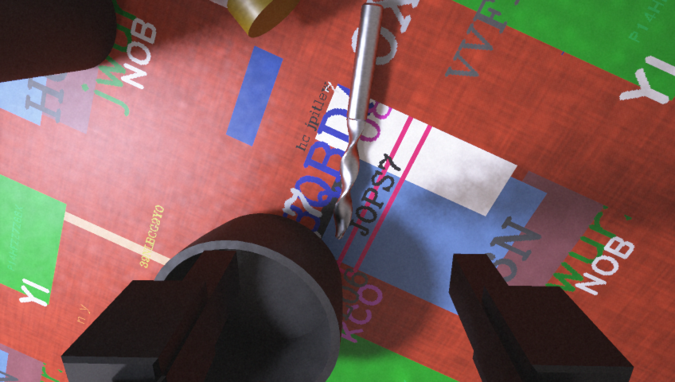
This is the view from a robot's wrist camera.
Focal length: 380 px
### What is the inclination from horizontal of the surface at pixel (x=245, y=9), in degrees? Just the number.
27

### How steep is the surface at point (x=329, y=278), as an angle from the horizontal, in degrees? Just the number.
85

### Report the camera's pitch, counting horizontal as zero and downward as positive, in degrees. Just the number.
70

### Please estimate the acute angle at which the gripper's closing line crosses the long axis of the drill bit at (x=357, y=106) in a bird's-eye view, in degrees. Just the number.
83

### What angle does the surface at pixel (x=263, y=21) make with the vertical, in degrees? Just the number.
0

